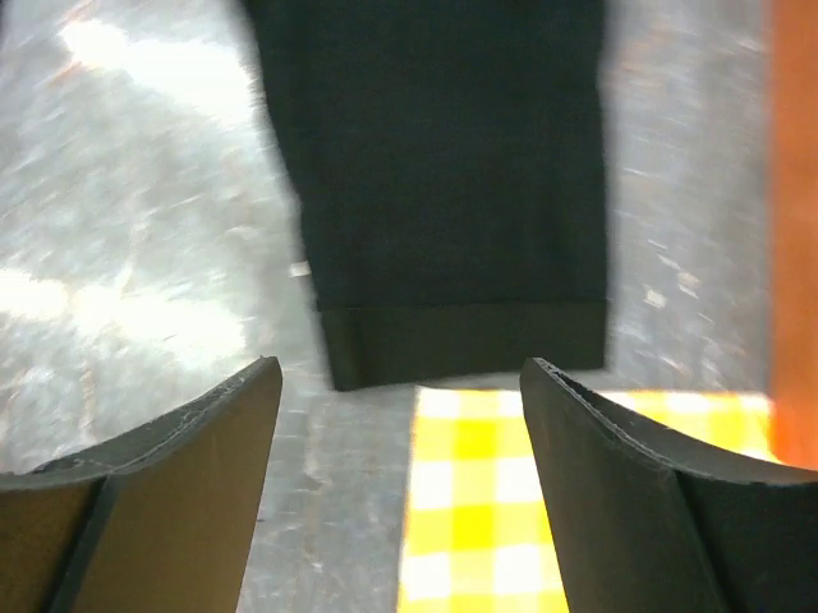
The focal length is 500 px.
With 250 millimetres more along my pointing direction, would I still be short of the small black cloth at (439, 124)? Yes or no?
No.
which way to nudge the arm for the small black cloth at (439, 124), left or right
Right.
